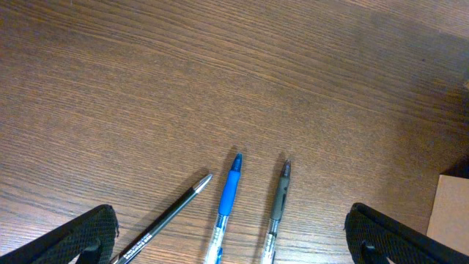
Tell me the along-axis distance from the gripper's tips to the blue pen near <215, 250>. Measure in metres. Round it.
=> 0.08 metres
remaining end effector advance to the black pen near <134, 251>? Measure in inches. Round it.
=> 3 inches
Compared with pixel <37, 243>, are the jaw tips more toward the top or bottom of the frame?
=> top
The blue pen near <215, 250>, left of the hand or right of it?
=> left
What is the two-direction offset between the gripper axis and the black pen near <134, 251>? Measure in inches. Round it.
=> left by 3 inches and down by 4 inches
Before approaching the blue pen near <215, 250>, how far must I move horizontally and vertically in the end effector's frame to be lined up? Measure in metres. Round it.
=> left by 0.02 metres and down by 0.12 metres
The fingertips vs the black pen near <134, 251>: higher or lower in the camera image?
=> higher
